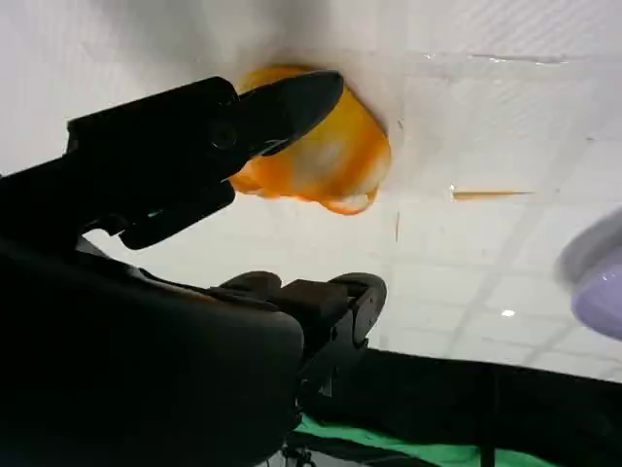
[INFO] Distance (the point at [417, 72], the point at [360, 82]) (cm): 2.7
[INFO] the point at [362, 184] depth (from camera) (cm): 19.9
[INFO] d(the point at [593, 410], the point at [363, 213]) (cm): 71.9
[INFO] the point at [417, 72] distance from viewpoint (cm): 17.1
